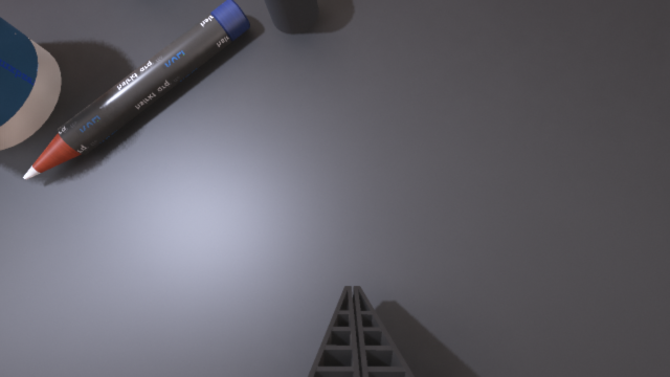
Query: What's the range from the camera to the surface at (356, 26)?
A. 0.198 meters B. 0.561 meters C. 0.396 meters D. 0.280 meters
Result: A
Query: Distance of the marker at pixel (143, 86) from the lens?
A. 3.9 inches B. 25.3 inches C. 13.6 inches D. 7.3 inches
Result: D
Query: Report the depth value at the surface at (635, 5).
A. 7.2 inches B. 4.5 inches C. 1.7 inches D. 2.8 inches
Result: A
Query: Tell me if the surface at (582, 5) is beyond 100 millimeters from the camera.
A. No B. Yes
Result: B
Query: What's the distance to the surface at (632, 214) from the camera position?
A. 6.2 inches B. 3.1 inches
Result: A
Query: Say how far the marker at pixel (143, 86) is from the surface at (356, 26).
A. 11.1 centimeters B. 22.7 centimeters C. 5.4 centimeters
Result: A
